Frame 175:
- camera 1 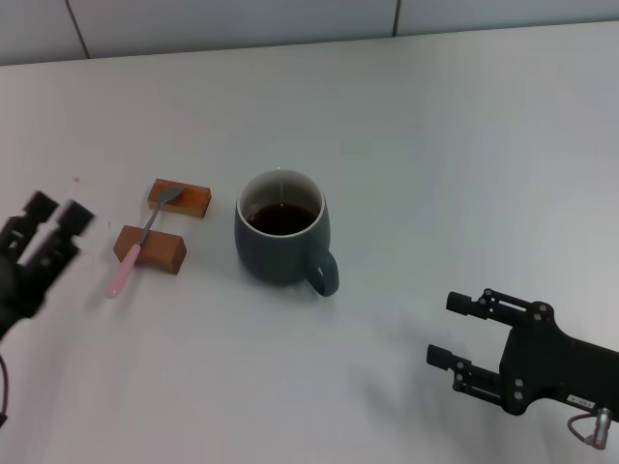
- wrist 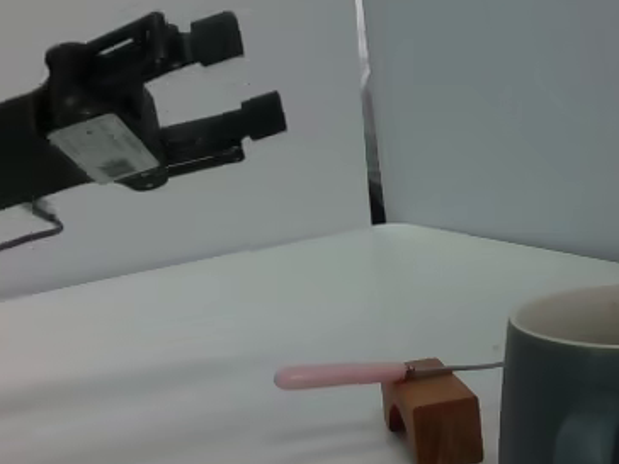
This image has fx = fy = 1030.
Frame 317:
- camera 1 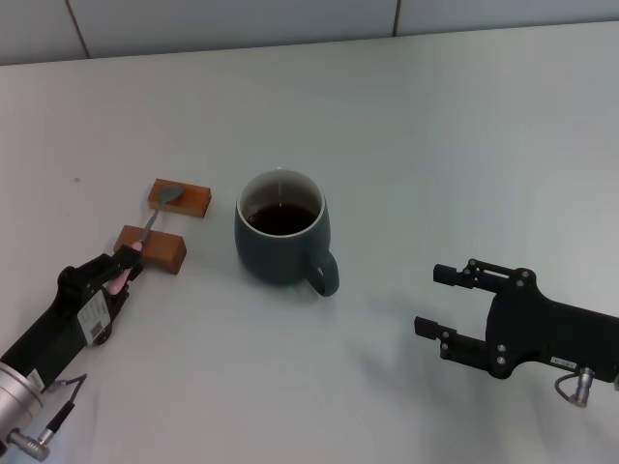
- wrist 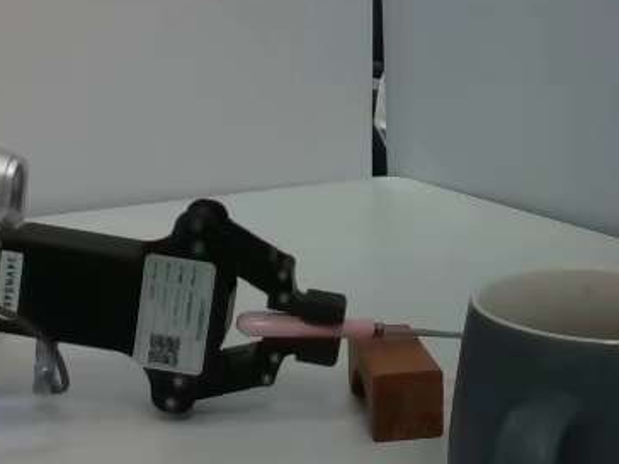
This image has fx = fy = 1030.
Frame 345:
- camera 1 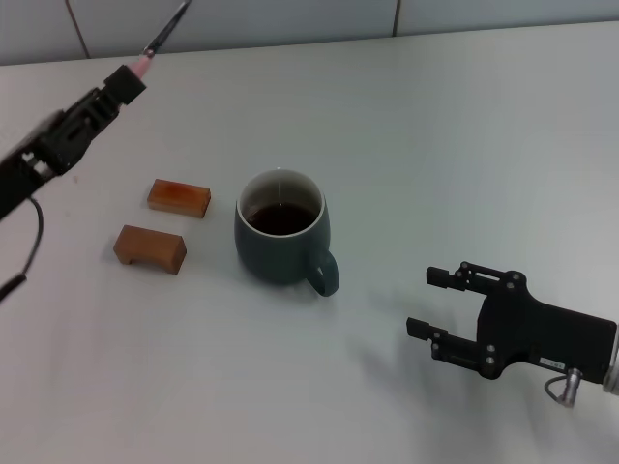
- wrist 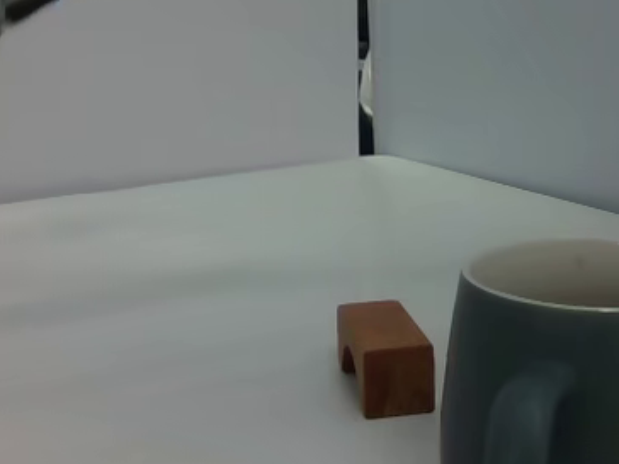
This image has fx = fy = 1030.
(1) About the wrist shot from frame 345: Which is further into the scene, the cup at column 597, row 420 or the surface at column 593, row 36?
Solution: The surface at column 593, row 36
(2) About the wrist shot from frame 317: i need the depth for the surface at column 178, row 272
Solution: 0.437m
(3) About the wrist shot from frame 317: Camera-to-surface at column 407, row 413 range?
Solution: 0.425m
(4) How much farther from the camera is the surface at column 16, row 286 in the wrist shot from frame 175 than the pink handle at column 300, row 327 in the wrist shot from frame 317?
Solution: 0.446m
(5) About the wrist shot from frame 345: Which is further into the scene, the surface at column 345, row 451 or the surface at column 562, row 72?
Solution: The surface at column 562, row 72
